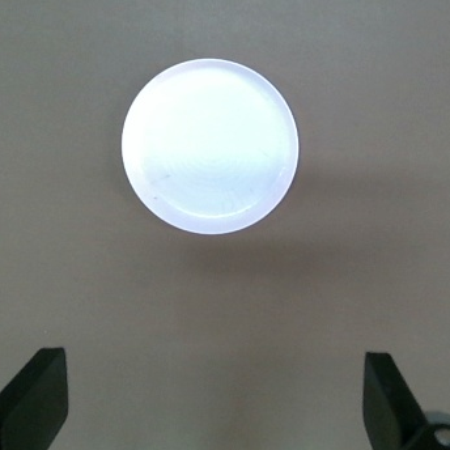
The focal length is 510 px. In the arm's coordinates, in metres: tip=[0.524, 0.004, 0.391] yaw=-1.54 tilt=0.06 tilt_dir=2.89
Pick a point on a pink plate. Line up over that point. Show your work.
Pink plate: pixel (209, 145)
Where the gripper would land: (245, 174)
Gap right in the picture: about -0.037 m
Gap up in the picture: about 0.030 m
Picture right, in the arm's axes = (cos(yaw), sin(yaw)) = (cos(-1.54), sin(-1.54)) = (0.031, -1.000)
Picture up, in the arm's axes = (-sin(yaw), cos(yaw)) = (1.000, 0.031)
Move = gap right * picture right + gap up * picture up = -0.037 * (0.031, -1.000) + 0.030 * (1.000, 0.031) = (0.029, 0.038) m
Target = tip + move = (0.524, 0.004) + (0.029, 0.038) = (0.553, 0.042) m
Length of the move = sqrt(0.029^2 + 0.038^2) = 0.048 m
Lined up to begin with (within 0.02 m)? 0.048 >= 0.02, so no
